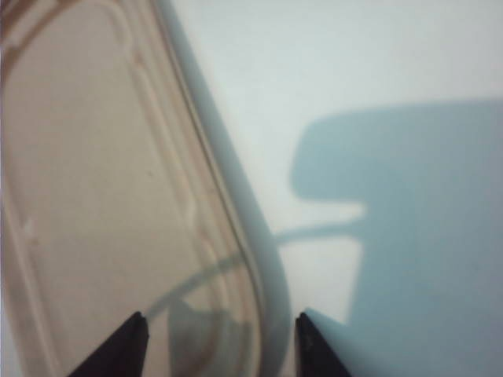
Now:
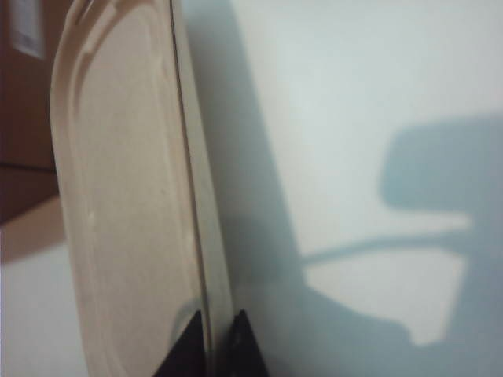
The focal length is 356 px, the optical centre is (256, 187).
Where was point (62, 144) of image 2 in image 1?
out of view
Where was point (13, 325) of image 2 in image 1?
out of view
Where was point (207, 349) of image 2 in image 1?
on the gripper
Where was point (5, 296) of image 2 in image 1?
out of view
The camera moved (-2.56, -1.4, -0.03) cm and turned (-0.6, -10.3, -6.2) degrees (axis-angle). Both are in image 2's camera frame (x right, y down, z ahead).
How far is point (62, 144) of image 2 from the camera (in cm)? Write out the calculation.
Match in image 1: out of view, so can't triangulate
Depth ~ 18.9 cm
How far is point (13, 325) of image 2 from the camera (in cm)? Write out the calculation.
Match in image 1: out of view, so can't triangulate
Depth ~ 30.5 cm
